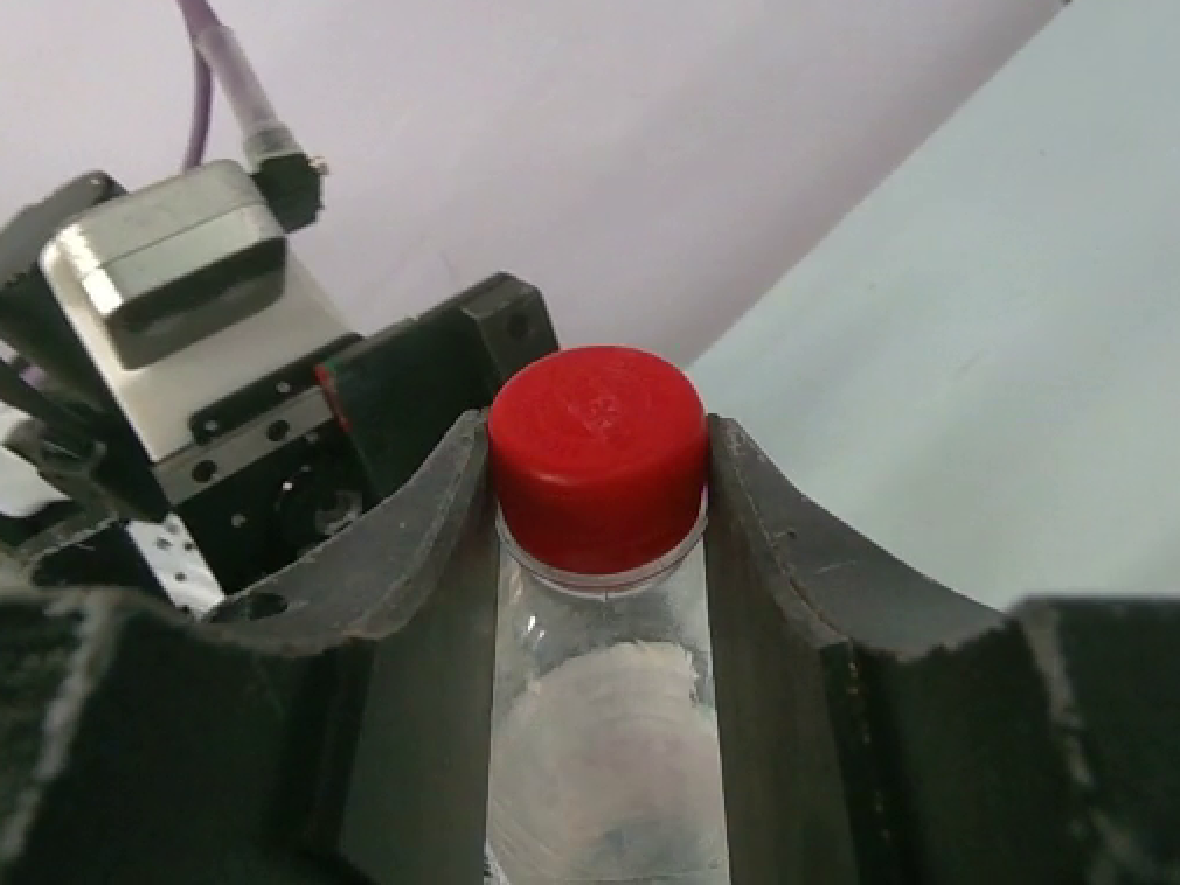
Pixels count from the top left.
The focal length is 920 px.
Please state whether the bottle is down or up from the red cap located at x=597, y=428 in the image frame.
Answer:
down
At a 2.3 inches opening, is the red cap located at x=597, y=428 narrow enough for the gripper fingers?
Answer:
yes
